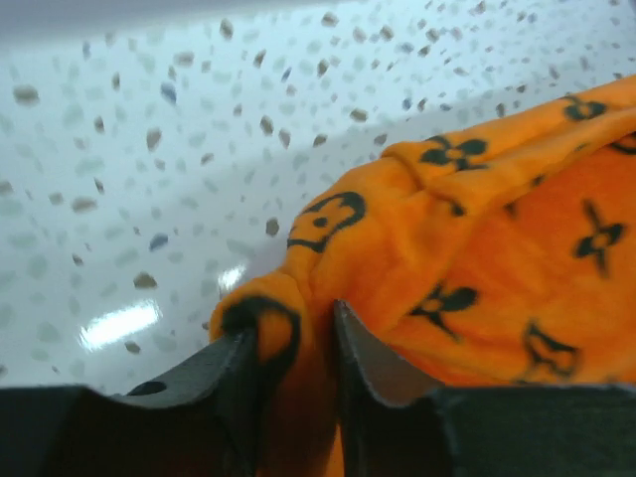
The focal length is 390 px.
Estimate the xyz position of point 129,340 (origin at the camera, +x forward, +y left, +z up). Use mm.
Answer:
(356, 181, -91)

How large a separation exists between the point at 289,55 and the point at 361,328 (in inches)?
17.62

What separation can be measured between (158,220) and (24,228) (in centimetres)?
11.5

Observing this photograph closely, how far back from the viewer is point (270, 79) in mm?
459

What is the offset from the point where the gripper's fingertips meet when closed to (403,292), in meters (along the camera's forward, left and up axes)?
(0.026, -0.044, 0.001)

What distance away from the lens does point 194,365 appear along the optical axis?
86mm

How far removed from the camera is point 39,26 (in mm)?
370

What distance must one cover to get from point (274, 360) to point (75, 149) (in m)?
0.370

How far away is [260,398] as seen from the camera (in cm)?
11.2

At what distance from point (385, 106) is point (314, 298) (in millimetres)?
411

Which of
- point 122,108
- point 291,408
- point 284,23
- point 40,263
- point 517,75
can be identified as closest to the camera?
point 291,408

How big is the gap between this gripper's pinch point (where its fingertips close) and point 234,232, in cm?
27.3

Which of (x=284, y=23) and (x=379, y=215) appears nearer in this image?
(x=379, y=215)

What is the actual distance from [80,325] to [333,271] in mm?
305

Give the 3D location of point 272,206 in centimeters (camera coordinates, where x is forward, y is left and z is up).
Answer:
(42.3, 5.6, 3.9)

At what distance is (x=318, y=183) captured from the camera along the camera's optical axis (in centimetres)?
44.3

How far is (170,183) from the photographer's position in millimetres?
399

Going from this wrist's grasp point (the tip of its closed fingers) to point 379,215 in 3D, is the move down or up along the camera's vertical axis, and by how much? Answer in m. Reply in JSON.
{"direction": "up", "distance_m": 0.036}

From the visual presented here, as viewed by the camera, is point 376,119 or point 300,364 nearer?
point 300,364

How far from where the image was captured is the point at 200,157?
0.414 metres

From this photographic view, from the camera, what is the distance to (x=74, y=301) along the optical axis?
1.149ft

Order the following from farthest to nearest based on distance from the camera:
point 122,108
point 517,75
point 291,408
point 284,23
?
1. point 517,75
2. point 284,23
3. point 122,108
4. point 291,408

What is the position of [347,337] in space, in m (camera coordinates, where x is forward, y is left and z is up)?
(0.104, -0.006, -0.026)

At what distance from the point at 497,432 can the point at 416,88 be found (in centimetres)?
54.4

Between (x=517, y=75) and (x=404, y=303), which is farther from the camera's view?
(x=517, y=75)

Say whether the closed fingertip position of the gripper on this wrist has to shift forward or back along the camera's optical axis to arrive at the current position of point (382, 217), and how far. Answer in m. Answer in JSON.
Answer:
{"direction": "forward", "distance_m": 0.027}

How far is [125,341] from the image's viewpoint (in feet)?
1.164
